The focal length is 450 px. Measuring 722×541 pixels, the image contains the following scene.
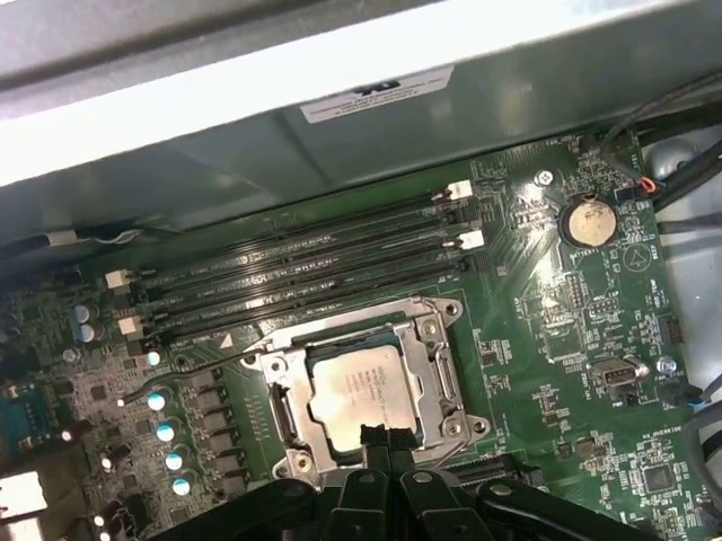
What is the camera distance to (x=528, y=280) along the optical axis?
0.201 metres

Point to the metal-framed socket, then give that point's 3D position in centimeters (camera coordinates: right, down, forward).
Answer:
(434, 344), at (3.3, 3.1, 20.0)

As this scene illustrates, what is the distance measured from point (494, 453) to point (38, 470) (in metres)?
0.200

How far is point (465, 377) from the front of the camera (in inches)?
8.09

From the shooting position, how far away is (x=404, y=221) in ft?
0.649

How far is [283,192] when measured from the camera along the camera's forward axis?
17.2 centimetres

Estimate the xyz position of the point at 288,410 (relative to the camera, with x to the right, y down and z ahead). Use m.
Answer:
(-0.033, 0.061, 0.203)

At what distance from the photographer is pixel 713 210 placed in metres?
0.213

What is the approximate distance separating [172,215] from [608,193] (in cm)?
18.7

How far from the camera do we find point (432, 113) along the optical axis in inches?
4.49

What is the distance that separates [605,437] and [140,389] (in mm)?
219

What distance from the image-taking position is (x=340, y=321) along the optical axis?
0.203 m

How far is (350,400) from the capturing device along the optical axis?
0.654ft

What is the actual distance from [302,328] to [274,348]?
0.016 metres

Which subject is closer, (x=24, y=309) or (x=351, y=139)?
(x=351, y=139)

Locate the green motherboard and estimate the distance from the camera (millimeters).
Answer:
(564, 327), 202 millimeters

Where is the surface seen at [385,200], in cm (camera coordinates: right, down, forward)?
(1.1, -3.4, 19.9)

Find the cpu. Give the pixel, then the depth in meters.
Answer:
(355, 384), 0.199 meters

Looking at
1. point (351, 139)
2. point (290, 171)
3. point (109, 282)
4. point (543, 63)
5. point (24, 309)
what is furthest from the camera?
point (24, 309)

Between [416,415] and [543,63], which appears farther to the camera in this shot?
[416,415]
